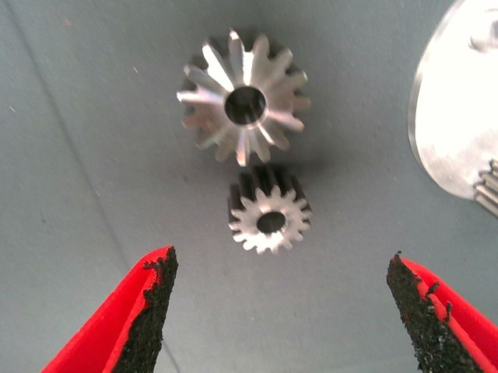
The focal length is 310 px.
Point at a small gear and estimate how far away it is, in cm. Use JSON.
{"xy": [268, 207], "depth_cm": 15.5}
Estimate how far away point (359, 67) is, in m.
0.147
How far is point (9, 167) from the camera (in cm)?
15.2
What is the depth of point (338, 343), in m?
0.273
